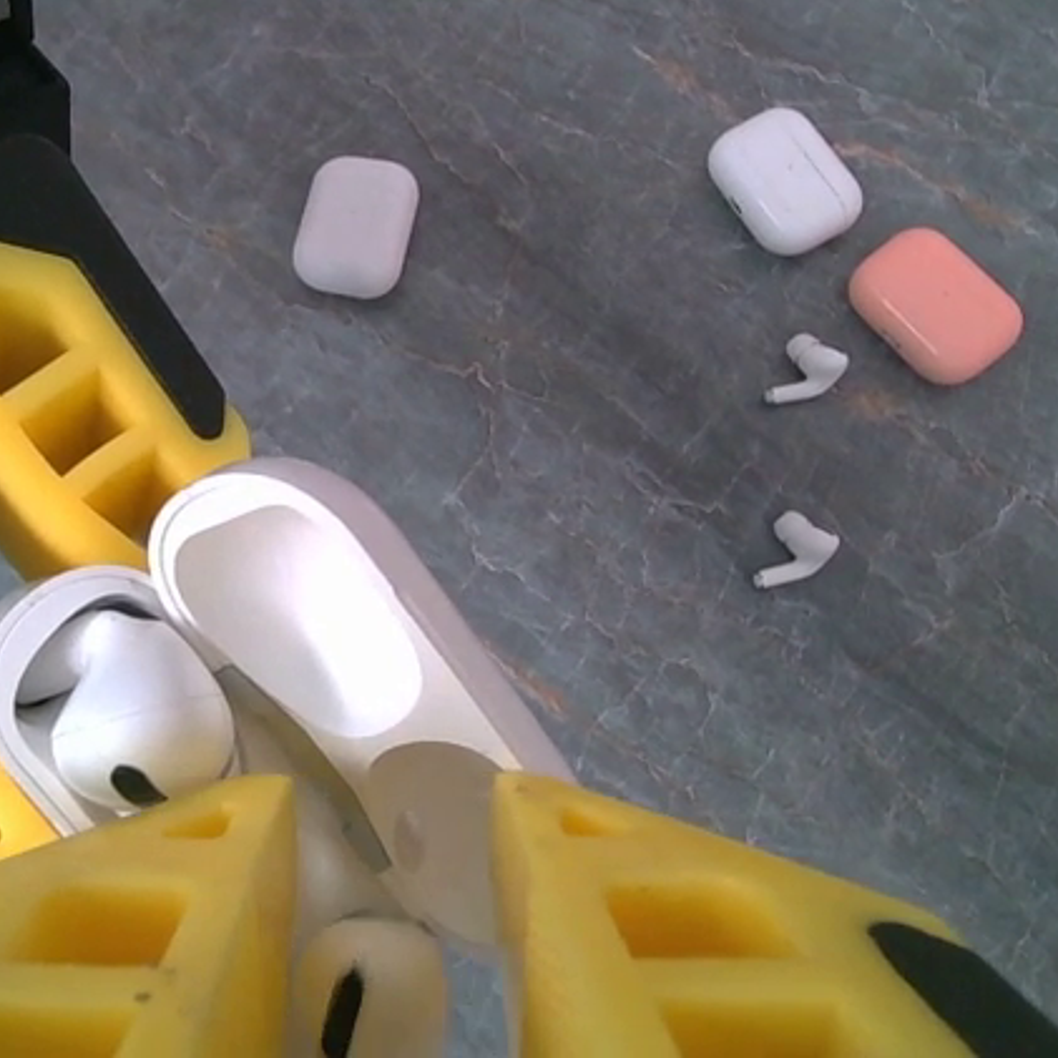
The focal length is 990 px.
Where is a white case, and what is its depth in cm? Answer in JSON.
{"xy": [785, 179], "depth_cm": 38.5}
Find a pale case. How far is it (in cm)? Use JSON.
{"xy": [358, 224], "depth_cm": 39.3}
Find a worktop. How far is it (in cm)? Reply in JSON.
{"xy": [584, 76], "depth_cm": 42.9}
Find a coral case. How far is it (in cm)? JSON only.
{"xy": [936, 305], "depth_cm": 36.6}
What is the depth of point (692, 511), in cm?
36.9
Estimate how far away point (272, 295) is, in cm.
40.8
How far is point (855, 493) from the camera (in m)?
0.367
